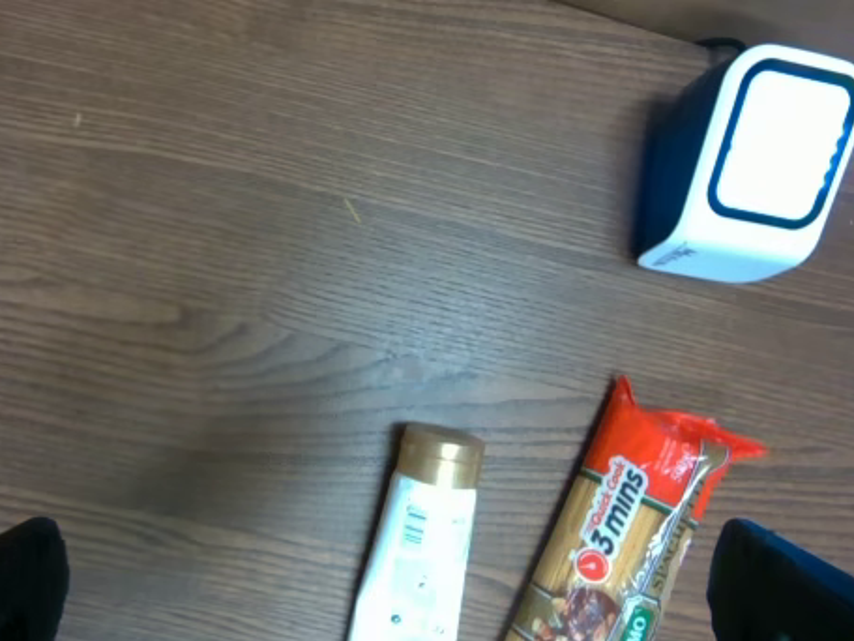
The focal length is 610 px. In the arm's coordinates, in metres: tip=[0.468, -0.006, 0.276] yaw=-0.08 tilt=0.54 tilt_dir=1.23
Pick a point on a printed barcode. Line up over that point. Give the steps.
Printed barcode: at (416, 516)
Going straight down, the gripper lands at: (305, 423)
Error right in the image ≈ 0.062 m
Error up in the image ≈ -0.049 m
Image right, in the arm's axes = (cos(yaw), sin(yaw)) = (cos(-0.08), sin(-0.08)) = (0.997, -0.080)
Image up, in the arm's axes = (-sin(yaw), cos(yaw)) = (0.080, 0.997)
Move = error right × image right + error up × image up = 0.062 × (0.997, -0.080) + (-0.049) × (0.080, 0.997) = (0.058, -0.054) m
Goal = tip + move = (0.468, -0.006) + (0.058, -0.054) = (0.526, -0.060) m
Distance to move = √(0.058² + (-0.054)²) = 0.079 m
Lined up to begin with (within 0.02 m)? 0.079 ≥ 0.02, so no
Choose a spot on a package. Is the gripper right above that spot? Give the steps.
Package: at (662, 452)
Going straight down, the gripper lands at: (305, 423)
Error right in the image ≈ 0.210 m
Error up in the image ≈ -0.014 m
Image right, in the arm's axes = (cos(yaw), sin(yaw)) = (cos(-0.08), sin(-0.08)) = (0.997, -0.080)
Image up, in the arm's axes = (-sin(yaw), cos(yaw)) = (0.080, 0.997)
Move = error right × image right + error up × image up = 0.210 × (0.997, -0.080) + (-0.014) × (0.080, 0.997) = (0.208, -0.031) m
Goal = tip + move = (0.468, -0.006) + (0.208, -0.031) = (0.676, -0.037) m
Distance to move = √(0.208² + (-0.031)²) = 0.210 m
Lined up (within 0.02 m)? 0.210 ≥ 0.02, so no
